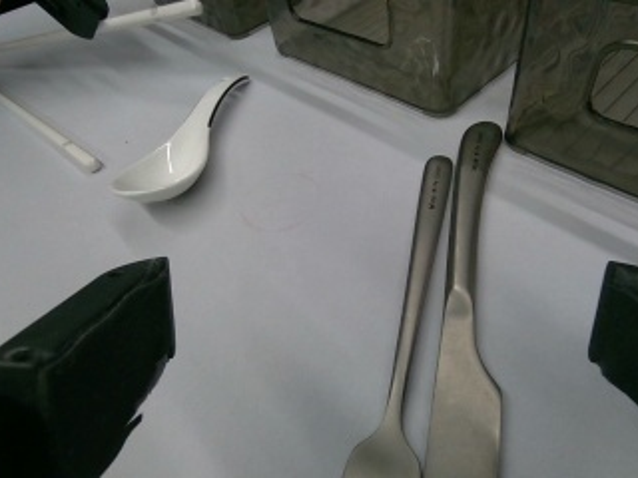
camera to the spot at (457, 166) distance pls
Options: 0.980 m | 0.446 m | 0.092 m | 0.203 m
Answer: 0.203 m
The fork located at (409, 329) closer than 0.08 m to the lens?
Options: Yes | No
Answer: No
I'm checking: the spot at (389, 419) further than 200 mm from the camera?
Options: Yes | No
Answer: No
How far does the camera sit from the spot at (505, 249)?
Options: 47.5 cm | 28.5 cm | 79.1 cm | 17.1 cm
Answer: 17.1 cm
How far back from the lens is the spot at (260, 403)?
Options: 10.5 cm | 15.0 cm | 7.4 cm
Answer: 15.0 cm
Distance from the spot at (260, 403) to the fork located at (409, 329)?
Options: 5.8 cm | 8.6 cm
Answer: 5.8 cm
